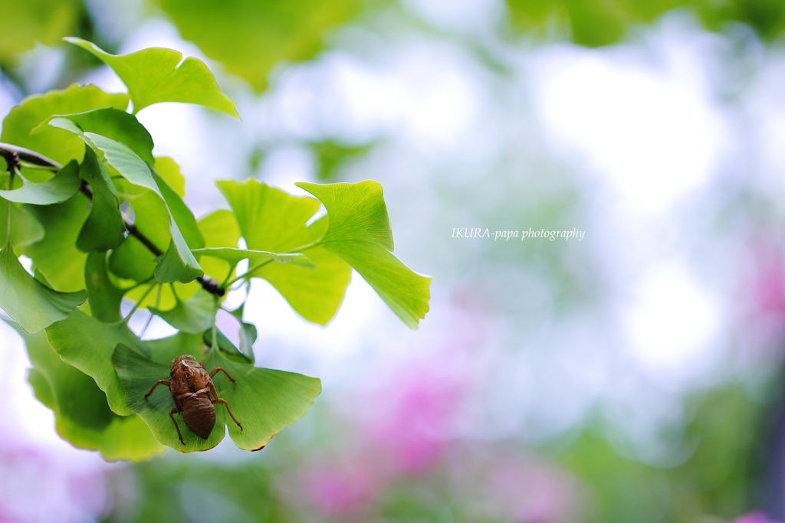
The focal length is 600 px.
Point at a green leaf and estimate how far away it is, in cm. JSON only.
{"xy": [242, 397], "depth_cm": 20.8}
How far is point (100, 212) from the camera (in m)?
0.21
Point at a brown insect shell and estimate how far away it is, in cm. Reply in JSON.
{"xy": [192, 394], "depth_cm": 18.8}
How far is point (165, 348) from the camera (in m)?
0.22
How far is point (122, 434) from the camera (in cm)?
27.0
